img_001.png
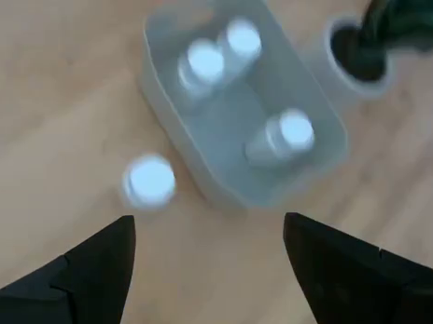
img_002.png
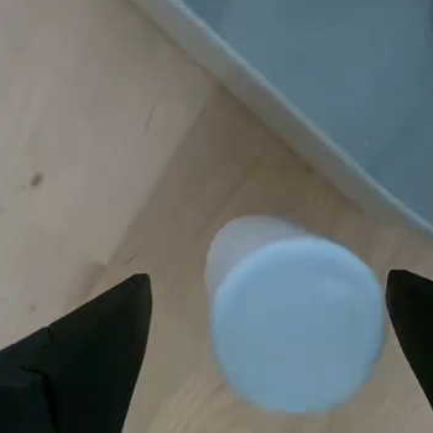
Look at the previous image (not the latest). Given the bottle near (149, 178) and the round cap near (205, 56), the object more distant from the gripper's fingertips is the round cap.
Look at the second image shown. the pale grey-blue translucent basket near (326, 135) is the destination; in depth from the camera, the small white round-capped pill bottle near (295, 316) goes farther
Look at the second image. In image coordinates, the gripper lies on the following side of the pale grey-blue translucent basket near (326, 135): left.
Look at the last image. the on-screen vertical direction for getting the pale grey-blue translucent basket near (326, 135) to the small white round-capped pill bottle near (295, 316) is down
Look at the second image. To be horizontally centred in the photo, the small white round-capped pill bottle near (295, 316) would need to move left.
